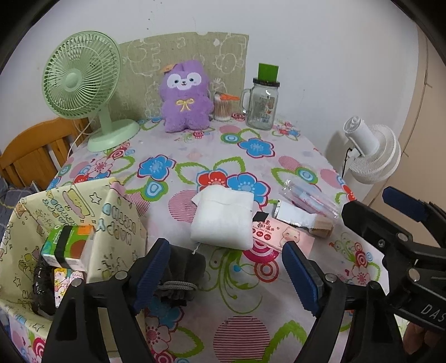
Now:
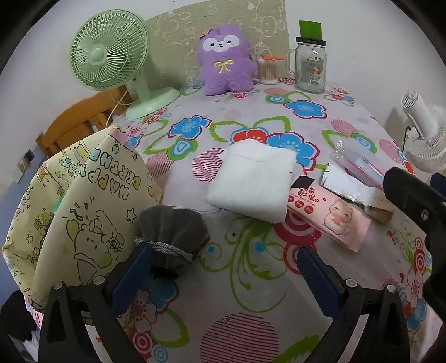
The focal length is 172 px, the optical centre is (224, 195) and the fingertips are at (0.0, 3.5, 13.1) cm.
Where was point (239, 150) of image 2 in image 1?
[210, 195]
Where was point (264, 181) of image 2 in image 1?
[234, 221]
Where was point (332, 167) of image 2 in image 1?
[282, 203]
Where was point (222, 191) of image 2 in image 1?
[204, 231]
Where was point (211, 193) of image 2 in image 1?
[195, 233]
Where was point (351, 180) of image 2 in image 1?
[297, 210]
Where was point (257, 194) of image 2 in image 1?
[231, 231]
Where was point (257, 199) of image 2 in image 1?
[232, 235]
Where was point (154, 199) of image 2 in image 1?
[143, 239]
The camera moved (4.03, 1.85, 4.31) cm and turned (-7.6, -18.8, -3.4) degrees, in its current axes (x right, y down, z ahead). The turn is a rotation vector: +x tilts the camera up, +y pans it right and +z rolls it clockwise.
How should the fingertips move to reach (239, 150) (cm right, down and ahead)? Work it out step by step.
Match in image 1: (210, 195)
Lens distortion: small
Corrected for the turn = (210, 195) rotated by (7.6, 18.8, 3.4) degrees = (268, 172)
Shift in x = 268 - 239 = 29 px
Pixels from centre = 268 - 224 = 44 px
Depth = (focal length · move right - pixels from centre · move ahead) / shift = (172 · 4.03 - 44 · 4.31) / 29 = (693.16 - 189.64) / 29 = 503.52 / 29 = 17.4 cm
Right of the camera = (x - centre x) · depth / focal length = (239 - 224) · 17.4 / 172 = 1.5 cm
Down from the camera = (y - centre y) · depth / focal length = (150 - 195) · 17.4 / 172 = -4.6 cm
Offset = (right, down, depth) - fingertips = (1.5, -4.6, 17.4) - (0.0, 3.5, 13.1) = (1.5, -8.1, 4.3) cm
Between the fingers? no
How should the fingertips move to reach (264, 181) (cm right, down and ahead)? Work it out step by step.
Match in image 1: (234, 221)
Lens distortion: small
Corrected for the turn = (234, 221) rotated by (7.6, 18.8, 3.4) degrees = (292, 201)
Shift in x = 292 - 264 = 28 px
Pixels from centre = 292 - 224 = 68 px
Depth = (focal length · move right - pixels from centre · move ahead) / shift = (172 · 4.03 - 68 · 4.31) / 28 = (693.16 - 293.08) / 28 = 400.08 / 28 = 14.3 cm
Right of the camera = (x - centre x) · depth / focal length = (264 - 224) · 14.3 / 172 = 3.3 cm
Down from the camera = (y - centre y) · depth / focal length = (181 - 195) · 14.3 / 172 = -1.2 cm
Offset = (right, down, depth) - fingertips = (3.3, -1.2, 14.3) - (0.0, 3.5, 13.1) = (3.3, -4.7, 1.2) cm
Between the fingers? no
